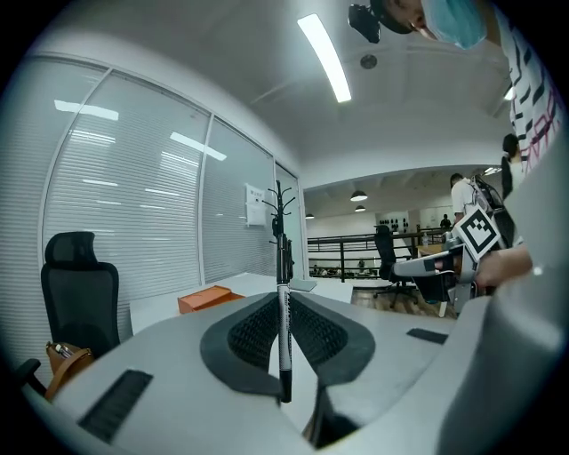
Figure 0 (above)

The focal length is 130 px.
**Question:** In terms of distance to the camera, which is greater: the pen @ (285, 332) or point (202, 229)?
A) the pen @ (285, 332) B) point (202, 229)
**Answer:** B) point (202, 229)

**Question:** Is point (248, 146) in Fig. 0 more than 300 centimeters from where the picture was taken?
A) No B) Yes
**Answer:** A) No

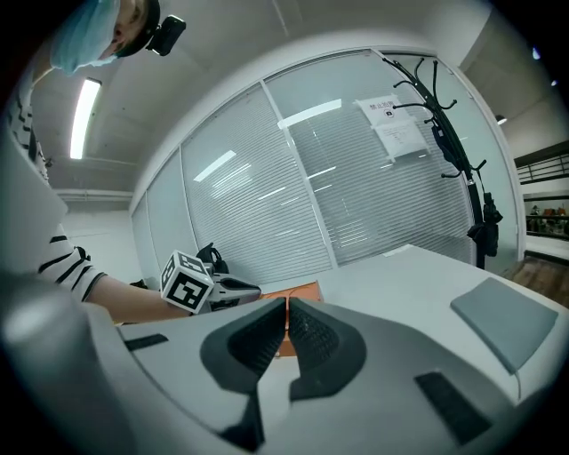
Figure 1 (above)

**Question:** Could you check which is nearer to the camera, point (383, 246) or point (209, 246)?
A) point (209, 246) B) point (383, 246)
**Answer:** B) point (383, 246)

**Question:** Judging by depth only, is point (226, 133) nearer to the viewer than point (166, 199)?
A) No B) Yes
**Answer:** B) Yes

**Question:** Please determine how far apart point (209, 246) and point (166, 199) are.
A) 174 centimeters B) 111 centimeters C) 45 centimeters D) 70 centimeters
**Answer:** B) 111 centimeters

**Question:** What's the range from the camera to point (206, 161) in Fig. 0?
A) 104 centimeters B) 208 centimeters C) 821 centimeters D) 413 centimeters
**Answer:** A) 104 centimeters

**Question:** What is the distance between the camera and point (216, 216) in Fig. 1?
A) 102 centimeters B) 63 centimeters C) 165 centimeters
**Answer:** A) 102 centimeters

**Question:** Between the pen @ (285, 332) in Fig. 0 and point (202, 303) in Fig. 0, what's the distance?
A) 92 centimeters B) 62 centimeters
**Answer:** B) 62 centimeters

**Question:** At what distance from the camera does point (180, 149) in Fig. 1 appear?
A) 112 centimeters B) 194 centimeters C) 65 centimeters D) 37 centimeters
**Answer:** A) 112 centimeters

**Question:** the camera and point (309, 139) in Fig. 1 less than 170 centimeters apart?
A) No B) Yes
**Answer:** B) Yes

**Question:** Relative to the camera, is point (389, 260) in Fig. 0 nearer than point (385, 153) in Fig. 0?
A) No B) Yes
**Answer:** B) Yes

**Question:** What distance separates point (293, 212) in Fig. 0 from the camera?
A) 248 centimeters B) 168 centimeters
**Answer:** A) 248 centimeters

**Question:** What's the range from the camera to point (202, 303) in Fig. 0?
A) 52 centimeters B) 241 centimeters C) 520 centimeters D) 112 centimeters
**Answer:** A) 52 centimeters

